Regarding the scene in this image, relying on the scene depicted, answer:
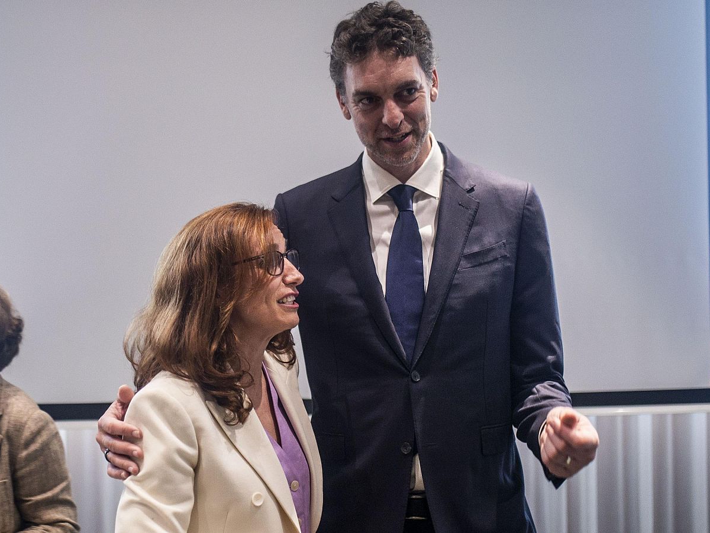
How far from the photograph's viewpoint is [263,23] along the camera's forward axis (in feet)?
10.1

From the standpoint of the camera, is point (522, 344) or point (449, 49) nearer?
point (522, 344)

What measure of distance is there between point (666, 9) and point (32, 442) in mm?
2863

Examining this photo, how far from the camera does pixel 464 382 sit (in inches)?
63.6

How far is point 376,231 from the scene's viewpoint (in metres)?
1.74

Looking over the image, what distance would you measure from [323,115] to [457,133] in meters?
0.56

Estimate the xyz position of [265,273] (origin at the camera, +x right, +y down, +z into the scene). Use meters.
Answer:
(-0.19, 0.02, 1.59)

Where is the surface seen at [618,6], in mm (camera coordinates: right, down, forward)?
(1083, -1069, 2963)

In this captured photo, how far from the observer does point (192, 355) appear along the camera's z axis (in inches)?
58.5

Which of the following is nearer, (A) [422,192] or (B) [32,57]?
(A) [422,192]

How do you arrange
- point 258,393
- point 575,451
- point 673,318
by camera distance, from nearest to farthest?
point 575,451, point 258,393, point 673,318

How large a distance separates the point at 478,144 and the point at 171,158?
1.28 m

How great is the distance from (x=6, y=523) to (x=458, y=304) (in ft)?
5.16

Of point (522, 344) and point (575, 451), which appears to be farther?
point (522, 344)

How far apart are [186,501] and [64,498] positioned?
1149mm

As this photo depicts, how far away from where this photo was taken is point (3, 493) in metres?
2.25

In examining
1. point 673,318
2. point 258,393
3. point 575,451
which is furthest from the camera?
point 673,318

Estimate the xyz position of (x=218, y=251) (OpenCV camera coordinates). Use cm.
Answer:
(-29, -3, 155)

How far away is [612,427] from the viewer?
3.03m

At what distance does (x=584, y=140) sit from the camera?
2963mm

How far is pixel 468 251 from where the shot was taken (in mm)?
1650

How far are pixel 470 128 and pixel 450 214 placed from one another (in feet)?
4.65

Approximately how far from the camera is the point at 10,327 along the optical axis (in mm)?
2431
